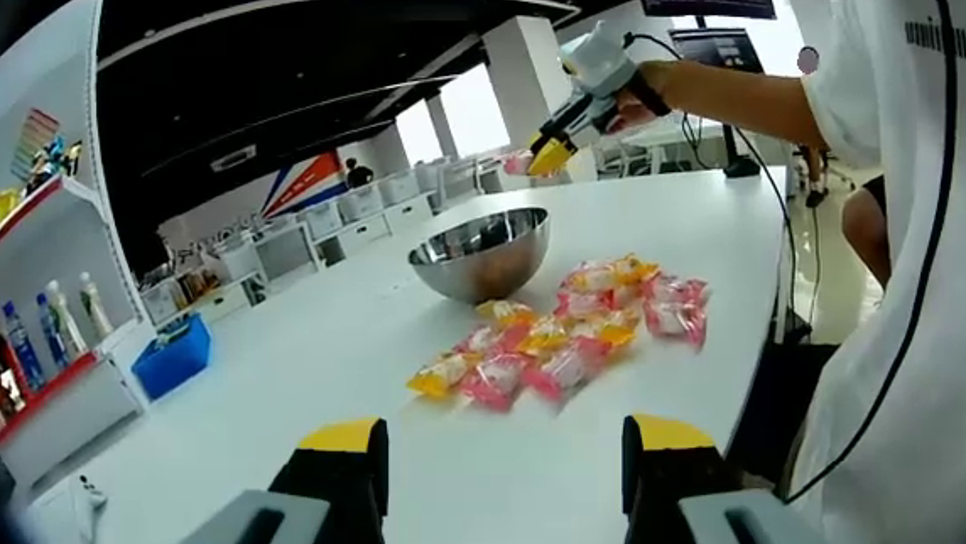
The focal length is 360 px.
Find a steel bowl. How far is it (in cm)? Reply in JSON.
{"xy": [480, 262], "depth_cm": 39.1}
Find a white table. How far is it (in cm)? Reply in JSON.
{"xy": [455, 517], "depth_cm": 17.5}
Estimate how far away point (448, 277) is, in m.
0.406
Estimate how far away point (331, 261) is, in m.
2.461
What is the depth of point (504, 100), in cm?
452.4
